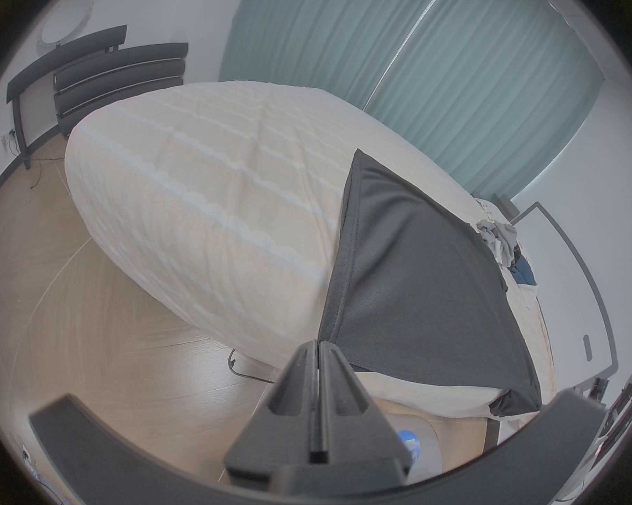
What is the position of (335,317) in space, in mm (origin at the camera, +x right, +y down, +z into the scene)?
(17, 56, 149)

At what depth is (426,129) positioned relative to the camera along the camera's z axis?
1.234m

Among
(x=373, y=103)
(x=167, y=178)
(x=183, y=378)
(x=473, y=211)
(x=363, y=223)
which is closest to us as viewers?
(x=167, y=178)

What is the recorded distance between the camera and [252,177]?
0.207 m

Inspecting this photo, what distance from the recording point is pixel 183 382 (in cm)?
33.4

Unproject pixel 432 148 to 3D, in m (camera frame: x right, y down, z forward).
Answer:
(1.057, -0.954, 1.317)

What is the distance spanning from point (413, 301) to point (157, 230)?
0.302 metres

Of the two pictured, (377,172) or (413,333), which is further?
(377,172)

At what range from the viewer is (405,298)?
0.202 m

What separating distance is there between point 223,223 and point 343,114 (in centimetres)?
76.2

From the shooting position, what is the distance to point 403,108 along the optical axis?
120.2cm

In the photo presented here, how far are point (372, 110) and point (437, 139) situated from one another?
634 mm

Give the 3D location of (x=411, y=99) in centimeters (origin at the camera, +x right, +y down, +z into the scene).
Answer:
(81.2, -130.8, 112.5)

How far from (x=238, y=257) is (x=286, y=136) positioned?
0.271m

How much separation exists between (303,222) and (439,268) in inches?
9.33

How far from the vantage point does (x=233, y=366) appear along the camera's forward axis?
41.4 centimetres

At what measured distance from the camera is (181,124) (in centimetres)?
20.9

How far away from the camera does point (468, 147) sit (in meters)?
1.165

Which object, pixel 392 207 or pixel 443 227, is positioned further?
pixel 443 227

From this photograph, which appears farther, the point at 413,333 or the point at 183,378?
the point at 183,378

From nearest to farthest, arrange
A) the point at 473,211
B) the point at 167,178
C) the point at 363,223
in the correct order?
the point at 167,178, the point at 363,223, the point at 473,211

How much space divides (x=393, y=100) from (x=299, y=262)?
180.7 cm

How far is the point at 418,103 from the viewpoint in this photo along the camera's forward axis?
3.688 feet
